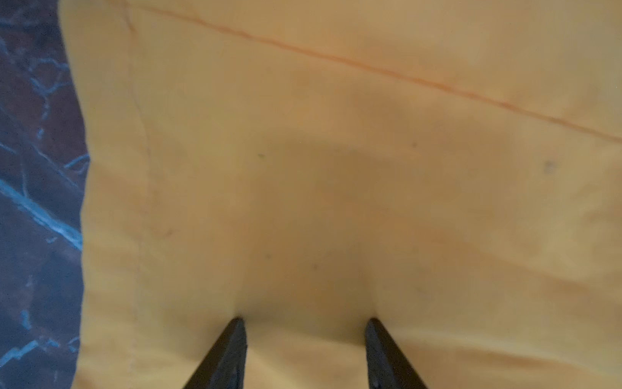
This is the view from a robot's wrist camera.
**Question:** Give me the depth of the spot at pixel (115,15).
**Answer:** It's 7.7 cm away.

**Question:** What distance is the spot at pixel (320,186) from the camera at?
**Answer:** Depth: 8.7 cm.

**Question:** Which one's nearer, the spot at pixel (78,233) or the spot at pixel (585,7)?
**Answer:** The spot at pixel (585,7).

**Question:** Give me the range from the camera to the spot at pixel (41,368).
**Answer:** 10.7 cm or so.

**Question:** Estimate depth: the spot at pixel (435,57).
**Answer:** About 7.6 cm from the camera.

